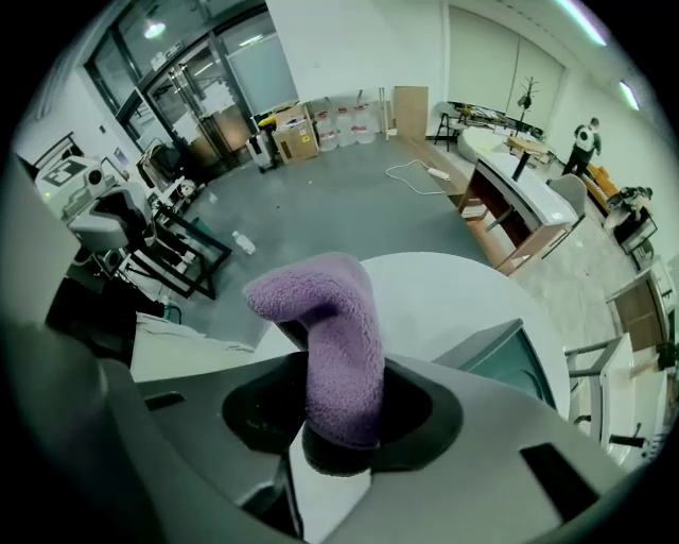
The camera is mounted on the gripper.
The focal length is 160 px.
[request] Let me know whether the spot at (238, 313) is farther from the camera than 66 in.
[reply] Nope
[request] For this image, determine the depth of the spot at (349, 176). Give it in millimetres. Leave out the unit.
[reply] 1506
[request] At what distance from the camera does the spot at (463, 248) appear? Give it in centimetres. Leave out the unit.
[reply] 91.5
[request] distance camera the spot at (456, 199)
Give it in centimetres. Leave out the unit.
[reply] 131.1
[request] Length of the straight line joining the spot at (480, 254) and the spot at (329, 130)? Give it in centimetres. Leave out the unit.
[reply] 235.5
